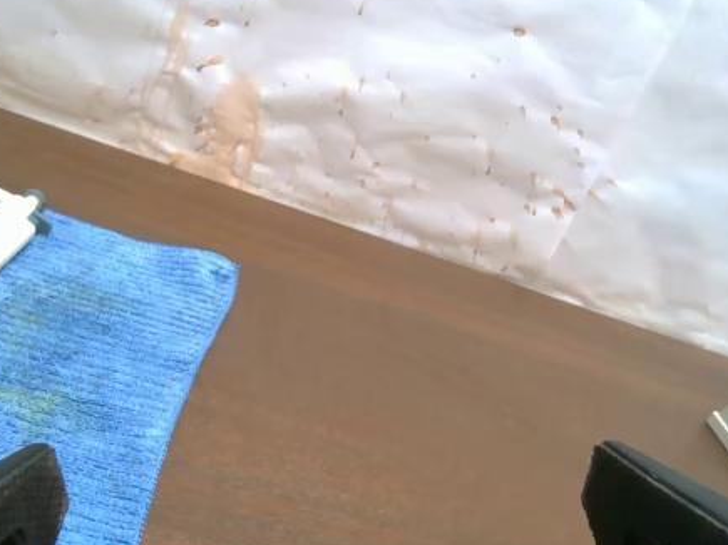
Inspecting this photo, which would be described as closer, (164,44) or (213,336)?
(213,336)

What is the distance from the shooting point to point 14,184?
0.44 meters

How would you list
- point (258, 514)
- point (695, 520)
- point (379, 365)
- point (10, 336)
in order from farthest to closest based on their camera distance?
point (379, 365), point (10, 336), point (258, 514), point (695, 520)

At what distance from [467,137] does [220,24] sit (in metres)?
0.28

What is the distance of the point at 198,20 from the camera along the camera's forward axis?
0.54m

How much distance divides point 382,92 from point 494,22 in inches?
4.91

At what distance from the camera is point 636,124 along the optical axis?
23.13 inches

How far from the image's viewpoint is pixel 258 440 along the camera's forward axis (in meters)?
0.32

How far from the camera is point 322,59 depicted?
55.4 centimetres

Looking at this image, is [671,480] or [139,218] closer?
[671,480]

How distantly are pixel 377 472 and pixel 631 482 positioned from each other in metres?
0.26

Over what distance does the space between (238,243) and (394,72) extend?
0.24m

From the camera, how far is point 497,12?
540mm

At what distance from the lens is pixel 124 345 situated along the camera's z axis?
1.092 feet

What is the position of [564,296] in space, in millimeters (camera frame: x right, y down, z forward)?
(237, 29, 673)

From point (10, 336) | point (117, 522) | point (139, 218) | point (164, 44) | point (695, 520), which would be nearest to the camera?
point (695, 520)

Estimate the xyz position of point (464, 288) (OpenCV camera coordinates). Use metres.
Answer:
(0.106, 0.017, 0.599)

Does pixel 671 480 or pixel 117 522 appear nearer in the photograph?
pixel 671 480

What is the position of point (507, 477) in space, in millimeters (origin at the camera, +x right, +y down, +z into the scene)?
(95, 137, 372)

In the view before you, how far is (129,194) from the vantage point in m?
0.50

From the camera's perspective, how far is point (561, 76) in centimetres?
56.5

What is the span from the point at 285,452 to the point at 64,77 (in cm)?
48.6

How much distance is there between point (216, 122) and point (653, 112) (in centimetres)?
45.4
